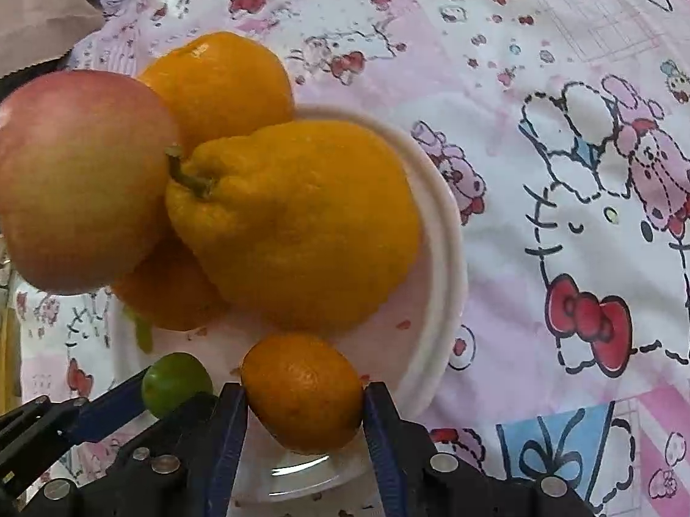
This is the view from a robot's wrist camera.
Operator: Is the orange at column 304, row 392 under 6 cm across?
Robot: Yes
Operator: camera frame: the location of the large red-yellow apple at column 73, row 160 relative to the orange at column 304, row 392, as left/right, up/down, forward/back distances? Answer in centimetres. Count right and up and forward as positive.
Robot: [-6.3, 6.8, -3.6]
